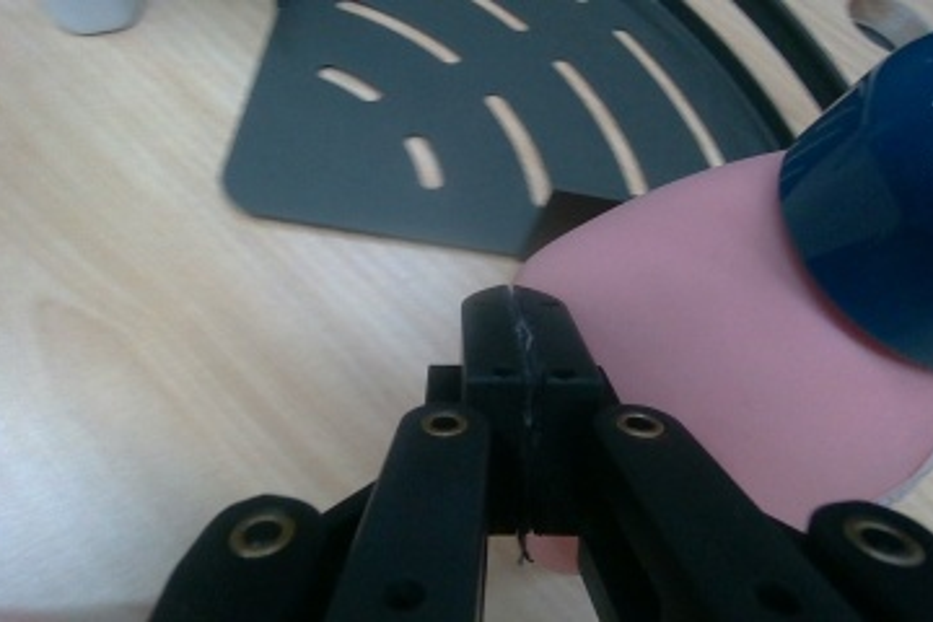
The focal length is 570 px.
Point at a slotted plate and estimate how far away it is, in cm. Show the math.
Location: (439, 110)
Edge pixels: (242, 126), (768, 126)
Span in pixels = 768 - 242 = 526 px
Actual span ~ 21.3 cm
Distance from the camera = focal length * actual span / span in pixels = 570 * 21.3 / 526 = 23.1 cm
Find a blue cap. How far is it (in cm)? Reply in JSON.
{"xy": [895, 164], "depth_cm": 7.3}
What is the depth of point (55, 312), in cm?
16.1
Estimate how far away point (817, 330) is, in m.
0.087
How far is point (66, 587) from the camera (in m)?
0.133
